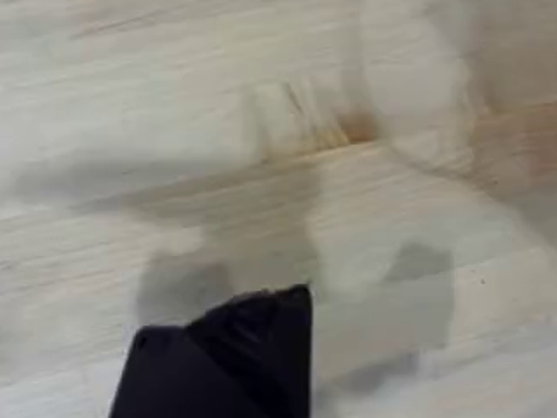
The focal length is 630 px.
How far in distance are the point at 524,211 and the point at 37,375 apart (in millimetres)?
320

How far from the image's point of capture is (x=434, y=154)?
0.406 metres

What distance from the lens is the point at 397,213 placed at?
1.315 feet

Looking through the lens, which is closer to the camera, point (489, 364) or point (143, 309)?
point (143, 309)

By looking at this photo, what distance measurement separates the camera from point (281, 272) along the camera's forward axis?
38.8 centimetres

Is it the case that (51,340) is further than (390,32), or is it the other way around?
(390,32)

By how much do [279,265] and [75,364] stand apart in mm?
132

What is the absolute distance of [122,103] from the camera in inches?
14.82

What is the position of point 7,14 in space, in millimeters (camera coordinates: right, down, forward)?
(-149, -107, 369)

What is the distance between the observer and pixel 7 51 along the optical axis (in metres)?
0.368

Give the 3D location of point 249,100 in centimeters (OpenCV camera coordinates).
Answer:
(-1.7, -6.5, 38.8)

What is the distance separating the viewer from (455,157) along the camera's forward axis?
40.8 cm

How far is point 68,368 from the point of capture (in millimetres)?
366

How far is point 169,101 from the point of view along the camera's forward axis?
38.1 cm

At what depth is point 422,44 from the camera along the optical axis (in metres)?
0.407

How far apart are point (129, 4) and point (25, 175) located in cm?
11.4

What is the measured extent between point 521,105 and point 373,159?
0.109 meters

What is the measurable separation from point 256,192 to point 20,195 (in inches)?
5.26

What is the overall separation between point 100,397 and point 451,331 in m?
0.222

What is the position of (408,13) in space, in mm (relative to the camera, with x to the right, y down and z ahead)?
(82, -123, 406)
